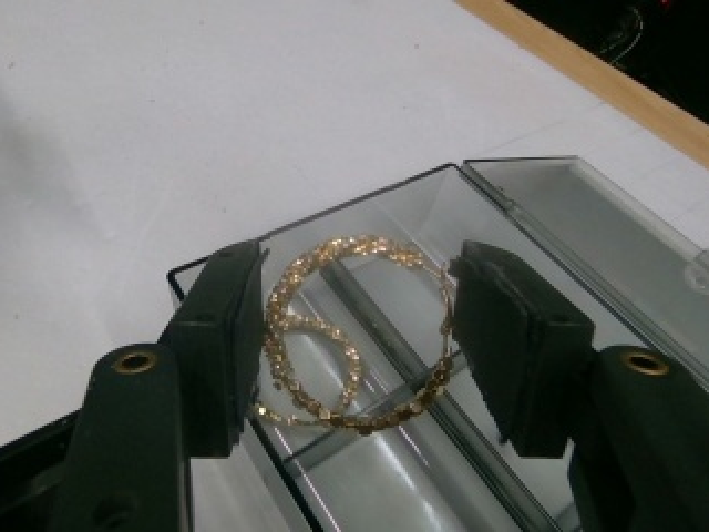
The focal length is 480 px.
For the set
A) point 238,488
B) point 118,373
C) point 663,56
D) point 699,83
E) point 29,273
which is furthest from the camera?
point 663,56

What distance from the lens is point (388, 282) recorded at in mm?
209

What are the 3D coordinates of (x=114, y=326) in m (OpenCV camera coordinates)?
(-0.091, 0.023, 0.175)

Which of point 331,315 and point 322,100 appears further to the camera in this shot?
point 322,100

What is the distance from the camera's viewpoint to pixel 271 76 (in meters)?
0.29

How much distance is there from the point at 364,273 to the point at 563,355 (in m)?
0.14

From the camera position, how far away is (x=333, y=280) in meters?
0.19

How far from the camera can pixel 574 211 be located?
0.26 m

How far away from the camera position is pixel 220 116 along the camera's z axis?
10.32 inches

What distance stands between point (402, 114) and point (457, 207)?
0.12 meters

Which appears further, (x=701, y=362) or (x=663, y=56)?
(x=663, y=56)

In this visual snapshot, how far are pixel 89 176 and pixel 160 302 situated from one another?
82 millimetres

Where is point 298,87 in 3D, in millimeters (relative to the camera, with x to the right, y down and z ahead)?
(-35, -109, 292)

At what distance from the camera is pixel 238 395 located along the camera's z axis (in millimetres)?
76

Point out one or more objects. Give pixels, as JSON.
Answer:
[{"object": "open clear plastic case", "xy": [521, 222]}, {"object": "beaded gold bracelet", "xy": [357, 333]}]

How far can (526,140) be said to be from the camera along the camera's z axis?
300 mm

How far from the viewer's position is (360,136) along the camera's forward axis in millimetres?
273

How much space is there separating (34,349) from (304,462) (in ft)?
0.34
